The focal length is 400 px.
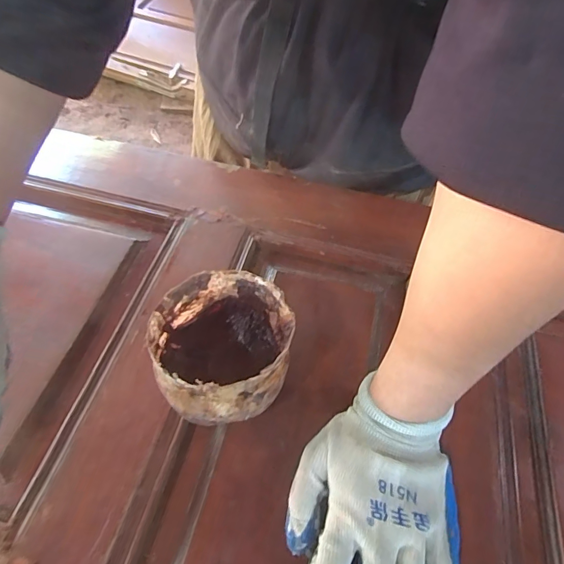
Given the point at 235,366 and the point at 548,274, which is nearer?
the point at 548,274

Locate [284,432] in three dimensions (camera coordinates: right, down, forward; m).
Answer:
(0.002, 0.114, 0.301)

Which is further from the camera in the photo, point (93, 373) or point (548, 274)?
point (93, 373)

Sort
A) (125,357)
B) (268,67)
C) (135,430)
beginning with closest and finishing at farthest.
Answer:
(135,430) → (125,357) → (268,67)

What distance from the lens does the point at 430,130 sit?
133 mm

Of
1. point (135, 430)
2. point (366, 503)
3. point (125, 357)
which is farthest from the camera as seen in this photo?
point (125, 357)

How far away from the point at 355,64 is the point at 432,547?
1.229 feet

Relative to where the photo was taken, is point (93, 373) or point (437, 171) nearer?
point (437, 171)

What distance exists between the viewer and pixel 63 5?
0.813ft

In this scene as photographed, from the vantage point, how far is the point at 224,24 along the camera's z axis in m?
0.400

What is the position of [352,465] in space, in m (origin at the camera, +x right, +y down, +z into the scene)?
(0.045, 0.118, 0.255)

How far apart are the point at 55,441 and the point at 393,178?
39.7cm

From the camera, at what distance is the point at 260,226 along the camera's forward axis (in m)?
0.412

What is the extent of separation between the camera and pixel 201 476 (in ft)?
0.950

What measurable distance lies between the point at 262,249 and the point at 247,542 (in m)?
0.254

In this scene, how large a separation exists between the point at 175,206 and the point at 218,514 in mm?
291

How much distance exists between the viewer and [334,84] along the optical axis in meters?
0.371

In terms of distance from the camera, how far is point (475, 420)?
30.1 centimetres

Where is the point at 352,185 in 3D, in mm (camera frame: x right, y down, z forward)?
(80, -110, 449)

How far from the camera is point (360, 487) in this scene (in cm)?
24.8

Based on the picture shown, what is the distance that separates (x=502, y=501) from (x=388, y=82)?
0.354m

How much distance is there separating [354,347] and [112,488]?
20.9 cm

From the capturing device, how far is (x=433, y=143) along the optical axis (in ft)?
0.430
